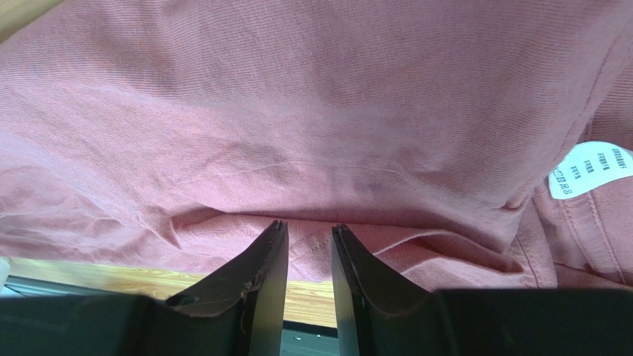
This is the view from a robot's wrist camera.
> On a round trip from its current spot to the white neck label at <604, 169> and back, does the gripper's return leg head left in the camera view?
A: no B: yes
B
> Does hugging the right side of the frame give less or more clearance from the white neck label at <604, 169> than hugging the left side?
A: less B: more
A
